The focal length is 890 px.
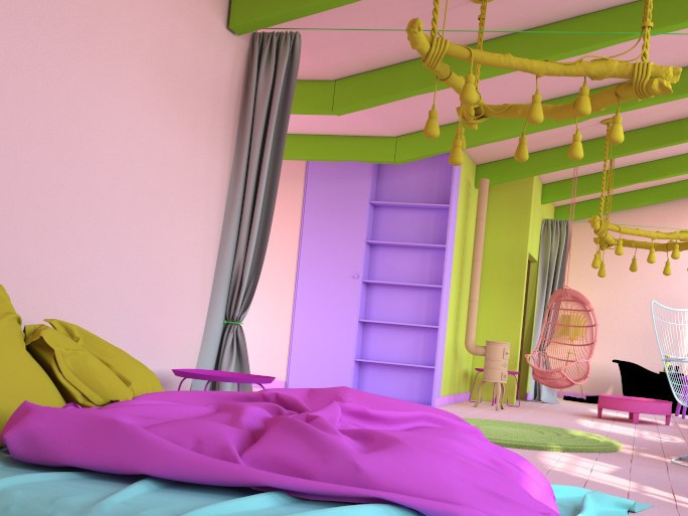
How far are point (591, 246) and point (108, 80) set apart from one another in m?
11.7

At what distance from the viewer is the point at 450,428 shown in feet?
12.0

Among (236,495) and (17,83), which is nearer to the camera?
(236,495)

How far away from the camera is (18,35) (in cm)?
412

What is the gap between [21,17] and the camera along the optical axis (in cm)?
413

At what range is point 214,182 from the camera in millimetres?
5929

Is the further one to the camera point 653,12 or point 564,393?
point 564,393

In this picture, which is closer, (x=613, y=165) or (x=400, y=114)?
(x=400, y=114)

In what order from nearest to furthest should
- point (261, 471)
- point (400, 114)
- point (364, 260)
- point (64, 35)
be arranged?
point (261, 471)
point (64, 35)
point (400, 114)
point (364, 260)

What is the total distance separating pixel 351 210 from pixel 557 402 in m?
4.65

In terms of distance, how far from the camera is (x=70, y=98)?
449 centimetres

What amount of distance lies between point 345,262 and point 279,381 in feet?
5.43

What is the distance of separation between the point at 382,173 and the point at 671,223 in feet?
20.6

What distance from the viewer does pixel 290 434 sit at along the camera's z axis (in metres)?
2.84

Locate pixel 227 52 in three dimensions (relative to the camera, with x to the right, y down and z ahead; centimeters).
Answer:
(-76, -134, 601)

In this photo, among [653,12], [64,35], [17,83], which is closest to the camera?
[17,83]

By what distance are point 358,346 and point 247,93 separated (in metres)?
4.95

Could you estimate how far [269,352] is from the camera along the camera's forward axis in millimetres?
10854

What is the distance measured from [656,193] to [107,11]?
11.8 meters

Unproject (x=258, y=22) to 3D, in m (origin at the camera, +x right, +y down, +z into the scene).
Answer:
(-0.55, -1.52, 5.93)

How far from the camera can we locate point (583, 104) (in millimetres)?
5280

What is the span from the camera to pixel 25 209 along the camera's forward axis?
4.21m

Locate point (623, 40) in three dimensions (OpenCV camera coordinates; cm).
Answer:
(224, -174, 718)
